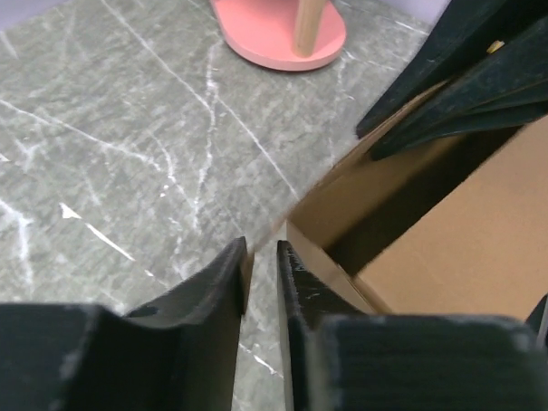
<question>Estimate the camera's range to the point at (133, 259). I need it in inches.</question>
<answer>13.0 in</answer>
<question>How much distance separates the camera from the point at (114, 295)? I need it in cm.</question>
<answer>31.1 cm</answer>
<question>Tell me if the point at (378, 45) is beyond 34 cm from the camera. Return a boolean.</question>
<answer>True</answer>
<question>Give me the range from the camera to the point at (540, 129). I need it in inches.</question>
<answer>6.8 in</answer>
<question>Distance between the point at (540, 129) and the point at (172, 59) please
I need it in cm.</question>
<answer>43.6 cm</answer>
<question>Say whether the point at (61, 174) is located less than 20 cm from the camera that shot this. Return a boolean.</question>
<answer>False</answer>
